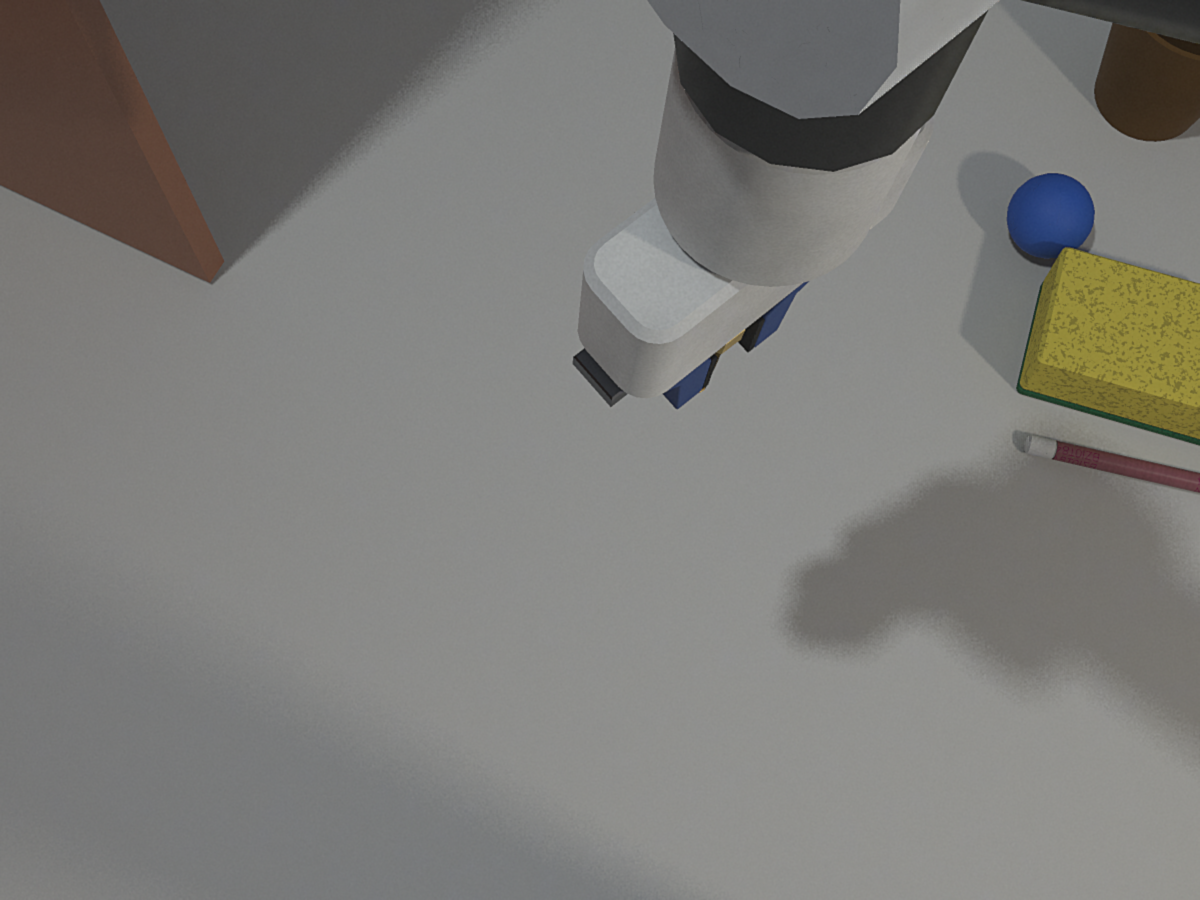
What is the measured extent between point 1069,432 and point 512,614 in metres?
0.288

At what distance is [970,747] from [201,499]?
0.380m

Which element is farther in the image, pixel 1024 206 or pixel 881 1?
pixel 1024 206

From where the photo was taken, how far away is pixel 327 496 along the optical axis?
71.7 cm

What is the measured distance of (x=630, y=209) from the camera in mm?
776

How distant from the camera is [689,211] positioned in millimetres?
304

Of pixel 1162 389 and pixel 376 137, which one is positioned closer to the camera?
pixel 1162 389

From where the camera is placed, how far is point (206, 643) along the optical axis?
27.20 inches

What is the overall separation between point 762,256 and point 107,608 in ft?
1.596

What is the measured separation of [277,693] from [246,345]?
17.9 cm

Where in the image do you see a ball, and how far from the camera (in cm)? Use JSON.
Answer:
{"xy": [1050, 215], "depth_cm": 73.1}

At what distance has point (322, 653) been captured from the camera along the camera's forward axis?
2.262ft

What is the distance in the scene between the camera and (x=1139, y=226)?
0.774 meters

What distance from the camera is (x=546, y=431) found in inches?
28.75

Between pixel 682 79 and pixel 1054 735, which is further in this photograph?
pixel 1054 735

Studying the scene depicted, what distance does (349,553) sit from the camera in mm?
707

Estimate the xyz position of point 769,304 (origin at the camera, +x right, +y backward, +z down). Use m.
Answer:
(0.041, -0.357, -0.035)

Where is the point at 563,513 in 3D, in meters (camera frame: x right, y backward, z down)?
(-0.018, -0.715, 0.031)
